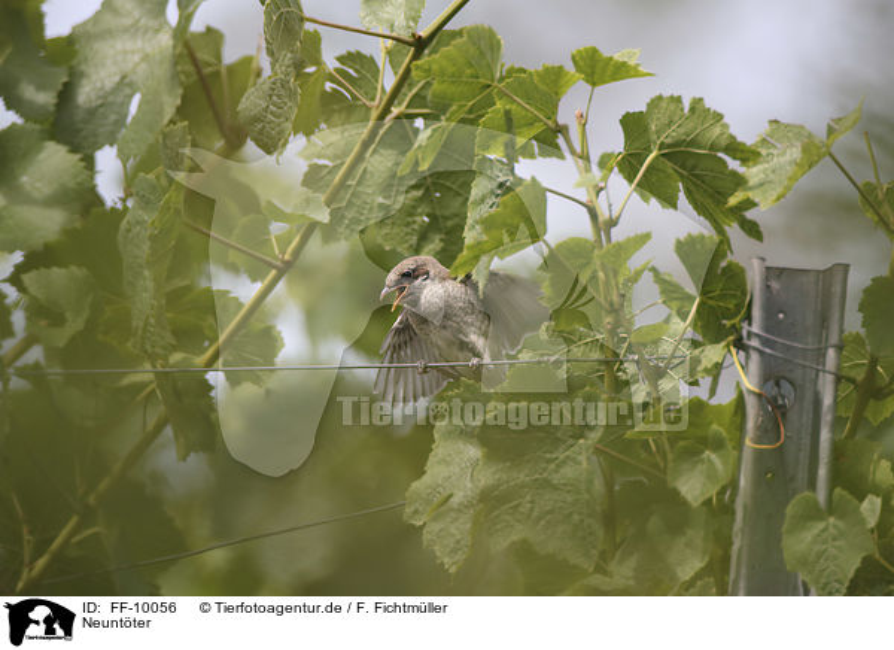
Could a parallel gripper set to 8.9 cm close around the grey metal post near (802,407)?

Yes.

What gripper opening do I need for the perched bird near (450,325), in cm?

9.7 cm.

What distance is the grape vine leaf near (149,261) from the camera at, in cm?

55.1 cm.

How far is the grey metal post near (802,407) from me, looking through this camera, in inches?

20.0 in.

